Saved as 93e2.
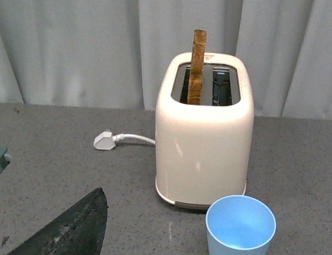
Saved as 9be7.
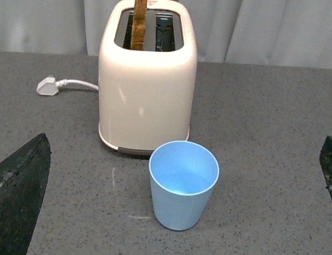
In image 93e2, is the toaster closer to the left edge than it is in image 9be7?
no

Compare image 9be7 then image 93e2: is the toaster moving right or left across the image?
right

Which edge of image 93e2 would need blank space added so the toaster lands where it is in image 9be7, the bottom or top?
bottom

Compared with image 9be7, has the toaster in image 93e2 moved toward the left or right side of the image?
right

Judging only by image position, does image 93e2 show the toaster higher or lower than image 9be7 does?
lower

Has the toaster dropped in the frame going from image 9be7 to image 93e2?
yes

